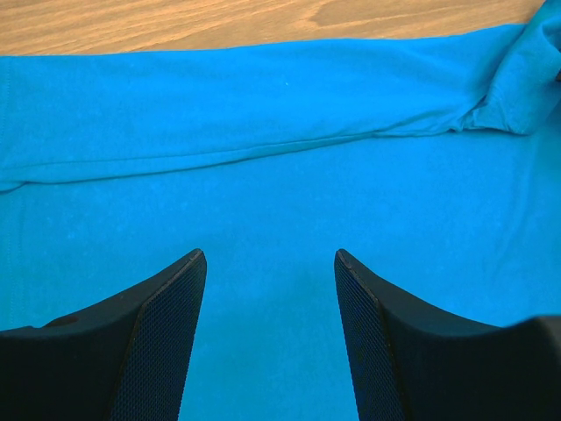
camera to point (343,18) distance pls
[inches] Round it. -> about 12 in
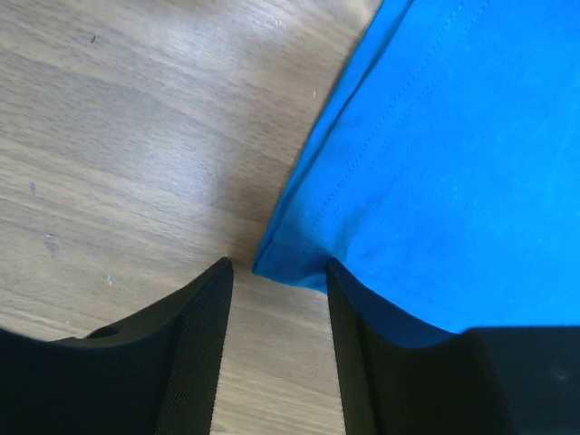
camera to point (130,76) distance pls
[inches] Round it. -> about 5 in
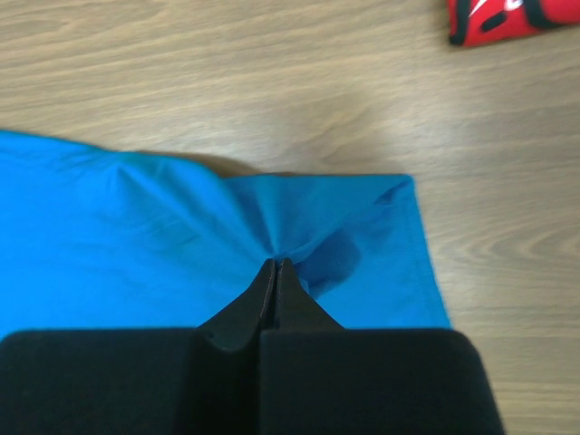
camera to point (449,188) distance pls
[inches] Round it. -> about 8 in
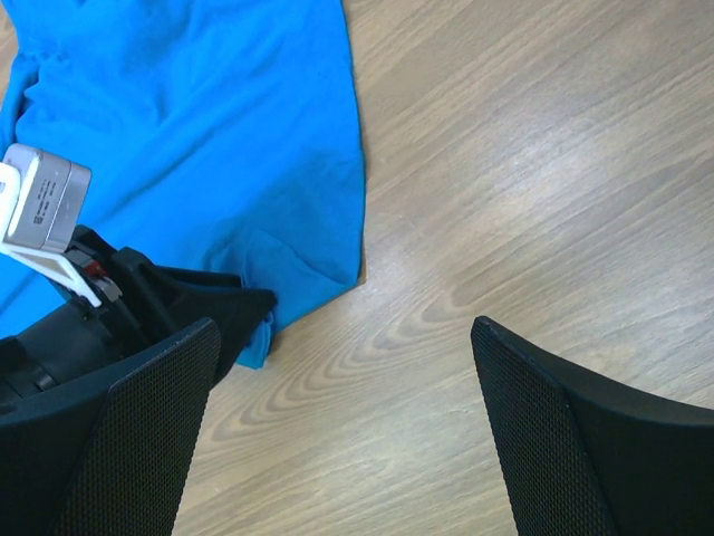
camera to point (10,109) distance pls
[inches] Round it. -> about 16 in
